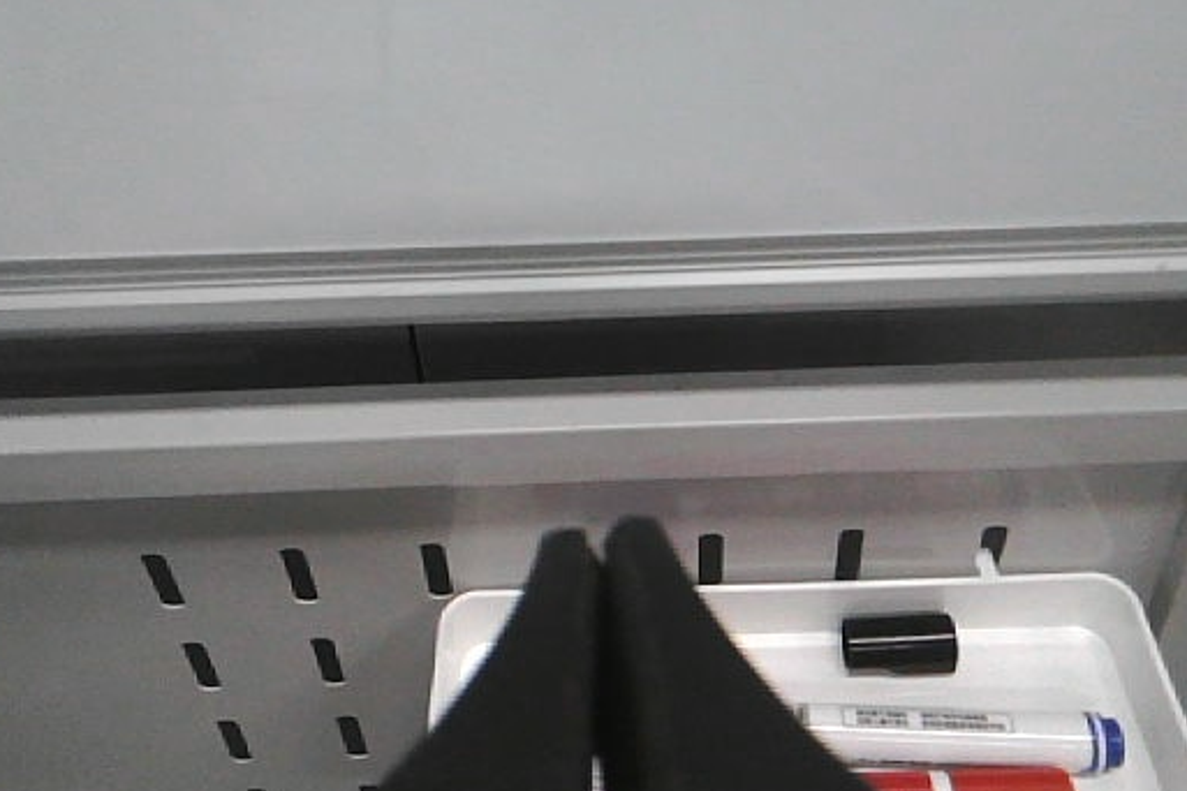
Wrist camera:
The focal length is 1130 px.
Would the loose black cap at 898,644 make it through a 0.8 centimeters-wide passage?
No
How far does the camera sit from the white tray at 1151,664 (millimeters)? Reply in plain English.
The white tray at 1151,664 is at a depth of 308 millimeters.
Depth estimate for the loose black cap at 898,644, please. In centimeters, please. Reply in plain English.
Along the camera's viewing axis, the loose black cap at 898,644 is 31.9 centimeters out.
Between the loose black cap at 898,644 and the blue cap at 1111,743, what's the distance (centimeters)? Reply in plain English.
The straight-line distance between the loose black cap at 898,644 and the blue cap at 1111,743 is 5.8 centimeters.
